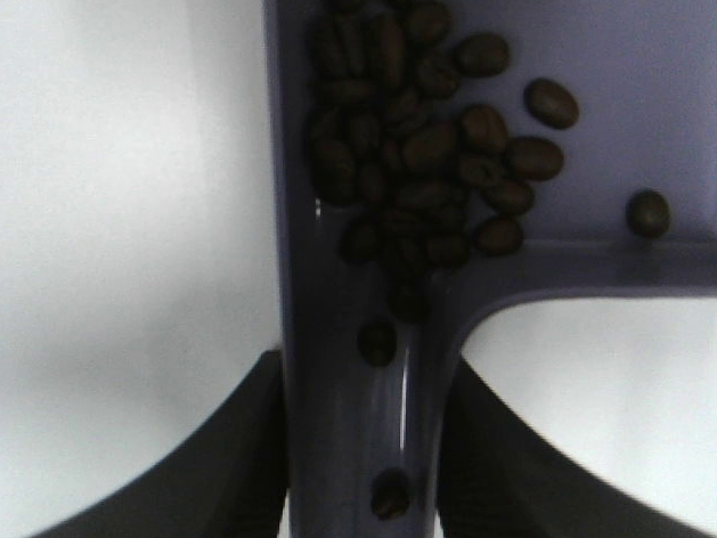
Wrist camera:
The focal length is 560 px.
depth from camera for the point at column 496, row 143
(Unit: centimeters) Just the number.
11.7
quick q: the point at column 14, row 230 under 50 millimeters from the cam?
no
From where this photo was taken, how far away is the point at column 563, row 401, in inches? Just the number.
5.8
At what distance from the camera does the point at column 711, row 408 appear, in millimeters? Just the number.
154
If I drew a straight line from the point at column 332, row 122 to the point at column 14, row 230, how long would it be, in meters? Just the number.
0.069
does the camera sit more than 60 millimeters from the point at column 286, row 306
yes
